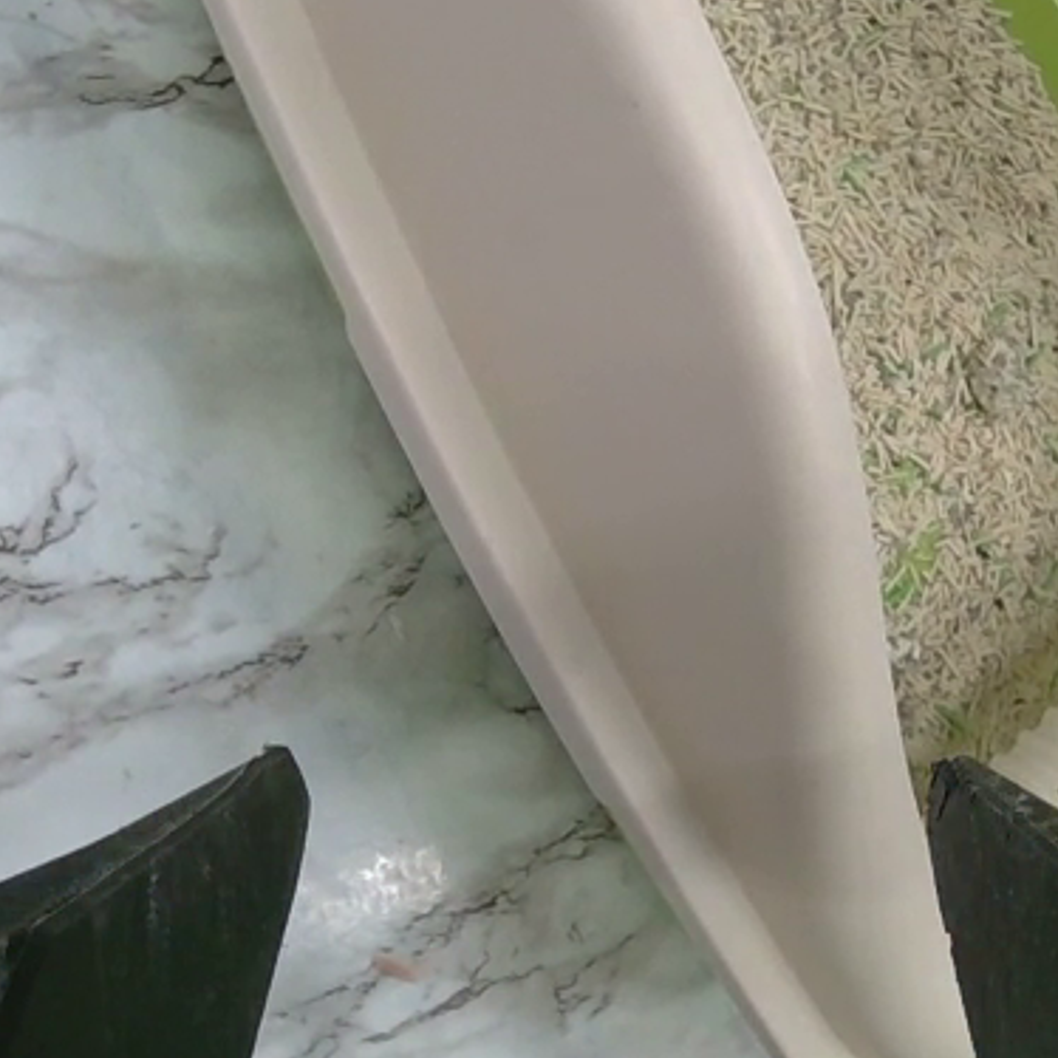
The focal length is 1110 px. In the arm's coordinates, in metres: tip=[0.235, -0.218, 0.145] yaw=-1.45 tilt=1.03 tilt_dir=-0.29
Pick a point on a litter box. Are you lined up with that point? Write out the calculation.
Litter box: at (516, 137)
Going straight down, the gripper lands at: (328, 739)
Gap right in the picture: about -0.008 m, ignoring height (the point only appears right of the landing spot because of the viewpoint)
Gap up in the picture: about 0.092 m
Picture right, in the arm's axes = (cos(yaw), sin(yaw)) = (cos(-1.45), sin(-1.45)) = (0.121, -0.993)
Picture up, in the arm's axes = (-sin(yaw), cos(yaw)) = (0.993, 0.121)
Move = gap right * picture right + gap up * picture up = -0.008 * (0.121, -0.993) + 0.092 * (0.993, 0.121) = (0.090, 0.019) m
New position = tip + move = (0.235, -0.218) + (0.090, 0.019) = (0.325, -0.199) m
Length of the move = sqrt(0.090^2 + 0.019^2) = 0.092 m
Lined up (within 0.02 m)? 0.092 >= 0.02, so no
